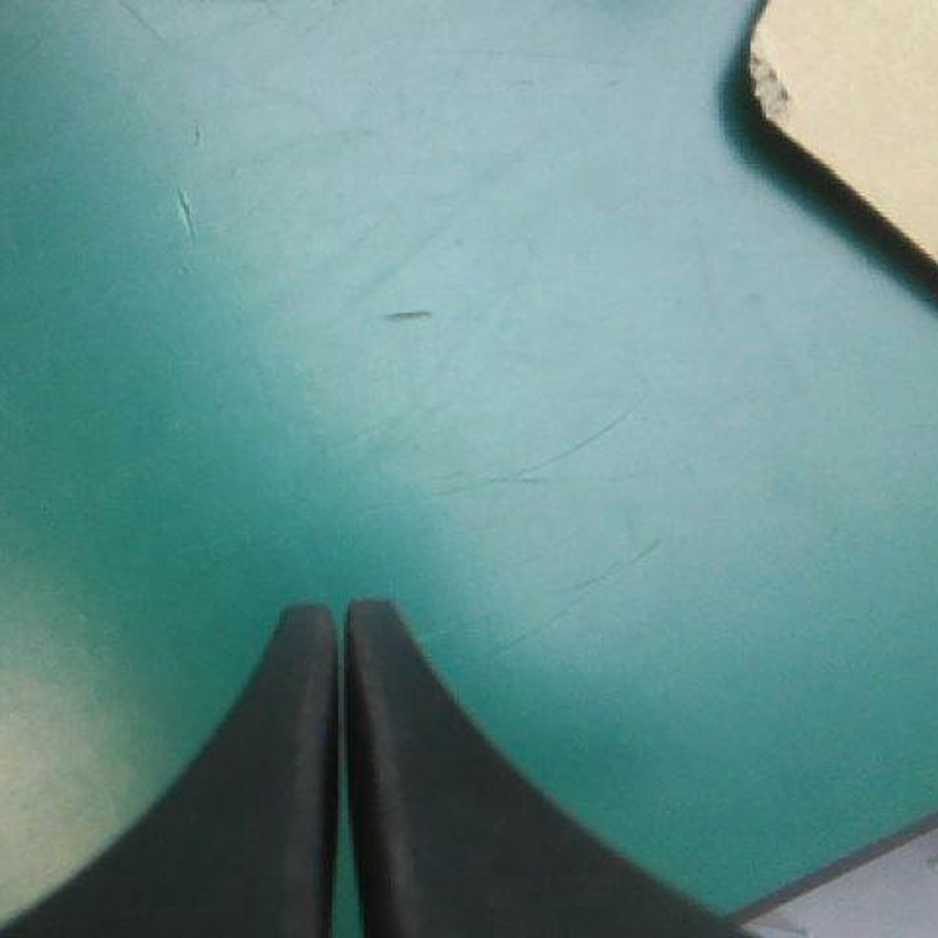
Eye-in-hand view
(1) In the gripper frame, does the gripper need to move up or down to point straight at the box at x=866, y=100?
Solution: Up
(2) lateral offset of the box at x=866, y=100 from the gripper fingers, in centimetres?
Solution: Right 10.5 centimetres
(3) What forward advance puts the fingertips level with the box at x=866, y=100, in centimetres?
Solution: 10.0 centimetres
